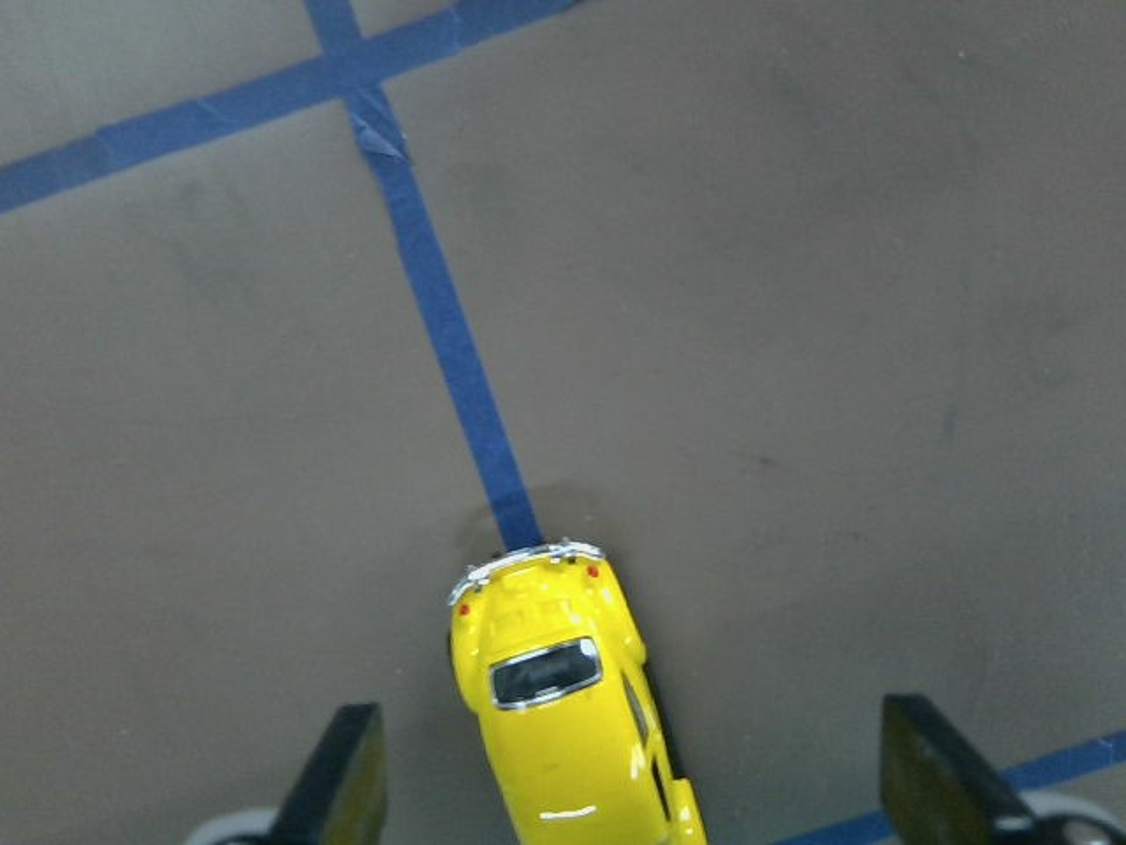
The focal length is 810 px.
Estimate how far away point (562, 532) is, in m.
0.215
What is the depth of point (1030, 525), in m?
0.216
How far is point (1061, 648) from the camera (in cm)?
22.3
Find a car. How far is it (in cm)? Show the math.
Location: (549, 655)
Edges: (482, 739), (649, 684)
Size in the image = √((649 - 482)² + (739 - 684)²) = 176 px
Real size ≈ 4.3 cm
Distance = focal length × real size / size in the image = 810 × 4.3 / 176 = 19.8 cm
